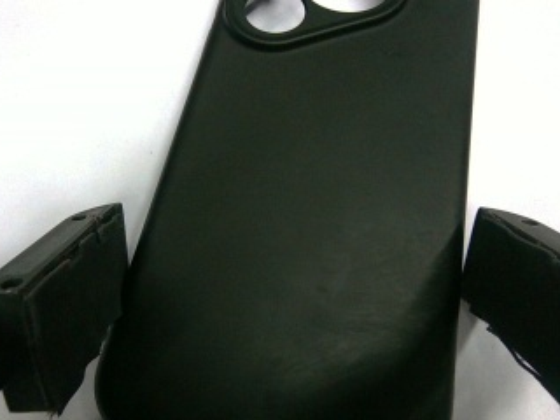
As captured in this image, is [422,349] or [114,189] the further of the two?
[114,189]

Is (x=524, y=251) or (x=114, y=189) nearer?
(x=524, y=251)

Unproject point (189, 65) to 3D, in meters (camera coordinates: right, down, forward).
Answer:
(-0.028, -0.045, 0.117)

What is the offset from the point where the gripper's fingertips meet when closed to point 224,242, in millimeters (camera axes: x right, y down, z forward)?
(-17, 0, -27)

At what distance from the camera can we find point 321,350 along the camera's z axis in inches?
3.18

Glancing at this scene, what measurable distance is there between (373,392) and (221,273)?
40 millimetres

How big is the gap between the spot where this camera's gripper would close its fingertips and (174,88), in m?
0.057

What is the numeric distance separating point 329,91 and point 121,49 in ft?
0.227

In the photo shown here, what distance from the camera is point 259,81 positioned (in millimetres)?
101

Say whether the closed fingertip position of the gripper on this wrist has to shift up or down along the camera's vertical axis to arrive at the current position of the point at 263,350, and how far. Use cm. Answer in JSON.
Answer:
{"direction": "down", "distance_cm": 2.2}

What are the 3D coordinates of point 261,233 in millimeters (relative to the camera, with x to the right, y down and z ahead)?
(-4, 5, 87)

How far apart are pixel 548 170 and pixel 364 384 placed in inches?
3.24

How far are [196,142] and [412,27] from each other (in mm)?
72

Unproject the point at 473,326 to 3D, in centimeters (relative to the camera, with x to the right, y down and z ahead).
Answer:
(4.5, 2.7, 9.0)

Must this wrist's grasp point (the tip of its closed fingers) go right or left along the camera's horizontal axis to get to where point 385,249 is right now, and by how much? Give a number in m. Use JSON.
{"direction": "right", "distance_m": 0.020}

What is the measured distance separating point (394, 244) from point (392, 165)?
1.9 cm

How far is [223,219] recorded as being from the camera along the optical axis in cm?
8.9

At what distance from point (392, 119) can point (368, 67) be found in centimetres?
2.1

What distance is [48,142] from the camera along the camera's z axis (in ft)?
0.351

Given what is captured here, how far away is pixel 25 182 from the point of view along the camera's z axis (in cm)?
10.3

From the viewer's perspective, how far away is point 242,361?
0.080 m

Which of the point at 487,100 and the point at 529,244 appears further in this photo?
the point at 487,100

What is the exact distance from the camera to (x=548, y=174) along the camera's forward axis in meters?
0.111

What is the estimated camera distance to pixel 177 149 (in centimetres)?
9.6

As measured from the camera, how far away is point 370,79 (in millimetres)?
99
